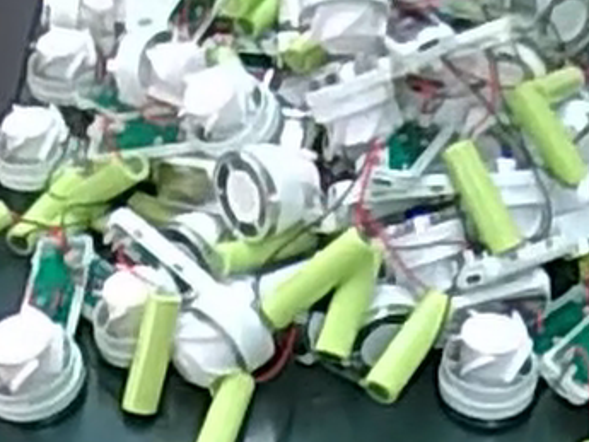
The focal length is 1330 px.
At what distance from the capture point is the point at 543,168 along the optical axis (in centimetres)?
57.1

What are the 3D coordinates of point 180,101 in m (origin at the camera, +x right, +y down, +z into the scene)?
(-0.053, -0.056, 0.625)

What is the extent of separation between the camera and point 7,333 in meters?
0.559

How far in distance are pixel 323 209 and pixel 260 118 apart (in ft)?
0.200

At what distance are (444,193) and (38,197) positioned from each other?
21.4cm

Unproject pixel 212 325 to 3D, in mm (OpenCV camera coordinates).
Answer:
(-33, 43, 561)

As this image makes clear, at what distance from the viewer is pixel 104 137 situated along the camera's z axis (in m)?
0.641

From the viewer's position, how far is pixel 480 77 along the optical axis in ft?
1.894

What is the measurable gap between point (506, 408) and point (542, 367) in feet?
0.073

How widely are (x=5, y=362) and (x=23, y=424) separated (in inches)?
1.14

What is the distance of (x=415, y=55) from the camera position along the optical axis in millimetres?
561

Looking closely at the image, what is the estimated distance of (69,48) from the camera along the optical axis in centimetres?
75.7

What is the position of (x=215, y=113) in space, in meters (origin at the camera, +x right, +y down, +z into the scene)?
(-0.034, -0.048, 0.596)

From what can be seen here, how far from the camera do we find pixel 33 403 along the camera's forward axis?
22.01 inches

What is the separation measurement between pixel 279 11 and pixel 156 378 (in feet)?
0.680

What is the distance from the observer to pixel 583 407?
1.753 ft

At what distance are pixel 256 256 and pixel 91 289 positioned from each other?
0.257ft

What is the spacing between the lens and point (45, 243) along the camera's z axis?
24.58 inches
